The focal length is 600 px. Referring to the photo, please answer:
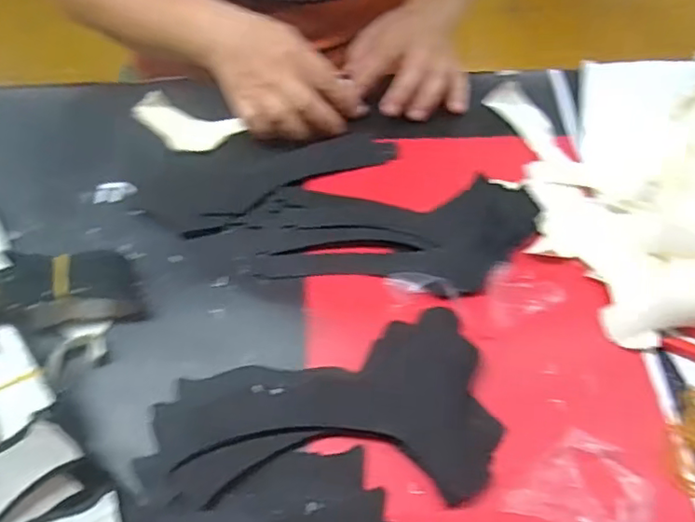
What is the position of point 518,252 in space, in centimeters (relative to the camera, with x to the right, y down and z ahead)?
(12.3, -0.6, 43.0)

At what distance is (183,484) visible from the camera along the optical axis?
13.25 inches

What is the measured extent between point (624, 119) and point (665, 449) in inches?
10.80

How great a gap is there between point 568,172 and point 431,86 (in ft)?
0.427

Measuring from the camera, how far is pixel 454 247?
422 millimetres

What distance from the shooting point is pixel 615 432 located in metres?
0.367

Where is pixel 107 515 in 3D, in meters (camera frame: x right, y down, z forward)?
(-0.129, 0.137, 0.322)

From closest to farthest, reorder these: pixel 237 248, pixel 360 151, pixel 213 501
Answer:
1. pixel 213 501
2. pixel 237 248
3. pixel 360 151

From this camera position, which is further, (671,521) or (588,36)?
(588,36)

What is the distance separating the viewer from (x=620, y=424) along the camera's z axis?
37.0 centimetres

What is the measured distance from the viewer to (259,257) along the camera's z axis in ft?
1.398

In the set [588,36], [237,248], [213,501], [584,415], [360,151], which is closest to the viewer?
[213,501]

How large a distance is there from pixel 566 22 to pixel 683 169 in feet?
5.884

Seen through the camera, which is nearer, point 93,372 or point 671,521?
point 671,521

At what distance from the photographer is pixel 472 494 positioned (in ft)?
1.125

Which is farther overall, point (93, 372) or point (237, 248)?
point (237, 248)

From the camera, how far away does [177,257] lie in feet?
1.395

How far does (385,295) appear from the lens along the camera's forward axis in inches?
16.06

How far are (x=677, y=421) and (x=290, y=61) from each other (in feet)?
1.197

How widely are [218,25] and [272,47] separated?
2.24 inches

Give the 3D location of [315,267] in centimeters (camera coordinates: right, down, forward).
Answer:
(-2.3, 0.4, 42.4)

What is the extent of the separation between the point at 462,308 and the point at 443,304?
0.041ft

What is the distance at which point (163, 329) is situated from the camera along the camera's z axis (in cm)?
39.7
